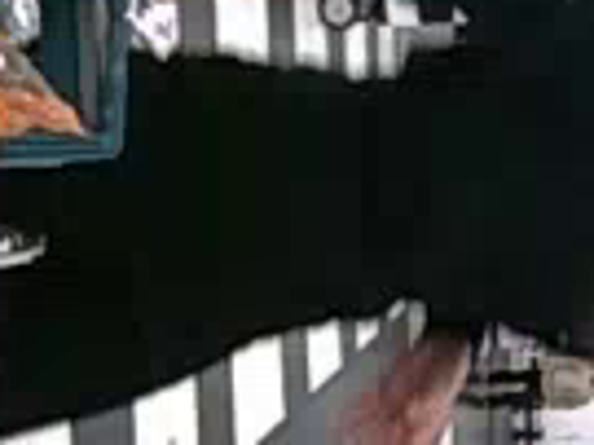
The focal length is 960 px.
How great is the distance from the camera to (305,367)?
419.8 cm

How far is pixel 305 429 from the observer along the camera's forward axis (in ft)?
13.711

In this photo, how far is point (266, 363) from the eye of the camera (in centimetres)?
367.5

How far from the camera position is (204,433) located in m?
3.063

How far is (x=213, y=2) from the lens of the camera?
10.601 feet

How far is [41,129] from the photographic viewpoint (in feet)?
1.210
